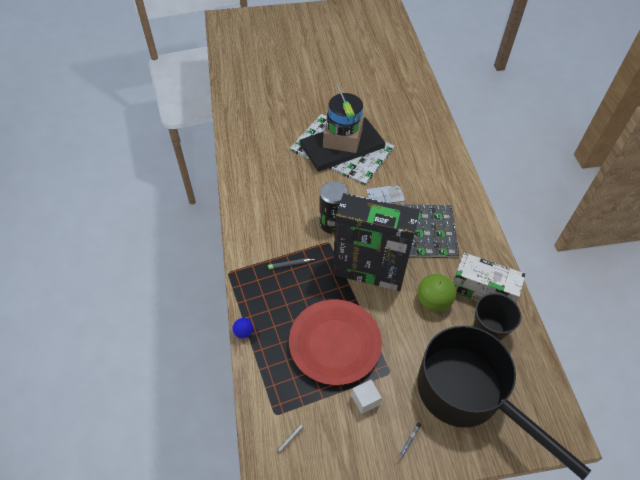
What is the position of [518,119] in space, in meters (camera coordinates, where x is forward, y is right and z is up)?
(2.718, 0.960, 0.583)

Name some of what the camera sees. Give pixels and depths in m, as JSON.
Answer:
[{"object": "can", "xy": [339, 110], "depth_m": 1.362}, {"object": "card", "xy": [386, 194], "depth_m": 1.407}]

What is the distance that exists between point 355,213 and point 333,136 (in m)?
0.387

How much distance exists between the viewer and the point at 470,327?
1090 mm

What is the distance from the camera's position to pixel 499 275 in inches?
46.72

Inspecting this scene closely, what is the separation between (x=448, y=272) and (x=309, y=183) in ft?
1.359

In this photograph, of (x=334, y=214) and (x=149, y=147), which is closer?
(x=334, y=214)

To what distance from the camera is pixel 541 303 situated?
2127 millimetres

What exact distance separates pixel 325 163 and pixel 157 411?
3.437 feet

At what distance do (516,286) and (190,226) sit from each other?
1.500 m

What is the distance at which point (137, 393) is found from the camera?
1.911 m

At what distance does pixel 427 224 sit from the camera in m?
1.342

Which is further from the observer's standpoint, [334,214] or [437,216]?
[437,216]

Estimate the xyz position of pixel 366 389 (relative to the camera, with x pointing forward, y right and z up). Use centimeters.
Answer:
(107.2, 8.9, -28.5)

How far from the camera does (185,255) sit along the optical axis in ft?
7.354

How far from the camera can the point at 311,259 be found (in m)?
1.284

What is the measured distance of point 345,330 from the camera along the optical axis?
118.4 cm
